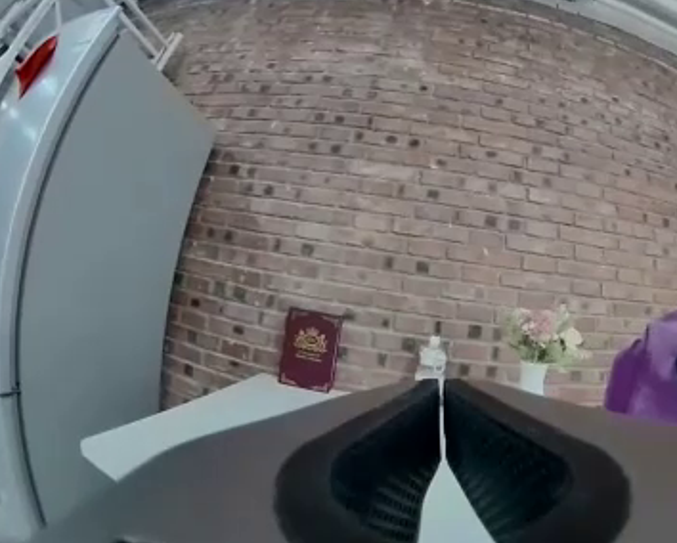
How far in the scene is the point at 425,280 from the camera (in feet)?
2.783

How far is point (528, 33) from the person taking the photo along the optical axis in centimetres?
82.4

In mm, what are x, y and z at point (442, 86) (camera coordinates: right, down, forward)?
(349, -690, 894)

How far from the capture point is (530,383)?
0.484m

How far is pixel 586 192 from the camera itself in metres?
0.725

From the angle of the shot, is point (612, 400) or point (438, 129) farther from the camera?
point (438, 129)

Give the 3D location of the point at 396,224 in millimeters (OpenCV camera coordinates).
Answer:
(178, -146, 886)

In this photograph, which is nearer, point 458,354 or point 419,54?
point 458,354

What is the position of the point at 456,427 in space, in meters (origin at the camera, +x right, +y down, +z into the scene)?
(0.041, 0.061, 0.098)

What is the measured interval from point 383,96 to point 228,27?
0.965 meters

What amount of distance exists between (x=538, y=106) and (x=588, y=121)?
0.728ft

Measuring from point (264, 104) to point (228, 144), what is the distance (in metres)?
0.208

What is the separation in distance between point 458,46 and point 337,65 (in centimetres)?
50.3

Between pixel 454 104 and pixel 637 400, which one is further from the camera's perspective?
pixel 454 104

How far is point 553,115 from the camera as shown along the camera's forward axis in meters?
0.775

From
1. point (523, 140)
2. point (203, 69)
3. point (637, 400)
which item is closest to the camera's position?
point (637, 400)

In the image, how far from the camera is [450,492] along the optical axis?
1.260 ft

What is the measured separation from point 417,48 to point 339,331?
1.106m

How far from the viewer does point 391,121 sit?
0.927 metres

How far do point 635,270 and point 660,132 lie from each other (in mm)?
689

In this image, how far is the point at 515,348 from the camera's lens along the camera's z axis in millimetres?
530

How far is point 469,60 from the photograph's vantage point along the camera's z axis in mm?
878

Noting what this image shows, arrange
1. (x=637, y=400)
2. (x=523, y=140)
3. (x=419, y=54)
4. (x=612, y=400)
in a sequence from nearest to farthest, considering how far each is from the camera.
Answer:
(x=637, y=400) → (x=612, y=400) → (x=523, y=140) → (x=419, y=54)
